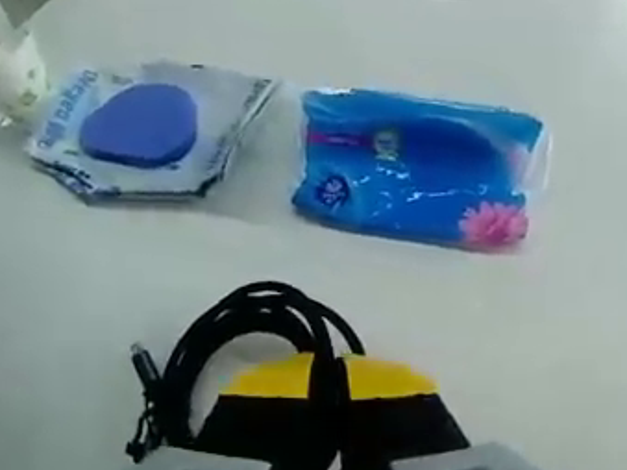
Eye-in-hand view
Check if the blue pack near x=420, y=165 is closer to camera than the flat packet near x=147, y=126. Yes or no?
Answer:
yes
How far into the scene is pixel x=474, y=89, counting from the camera, in cm? No need to be exact.
Answer:
about 25 centimetres
Of the two, the cup near x=19, y=78 and pixel x=89, y=367, which one is farther back?
Answer:
the cup near x=19, y=78
how far apart the flat packet near x=147, y=126 and the blue pack near x=420, y=165
(in cm) No need to be exact.
Answer:
about 19 centimetres
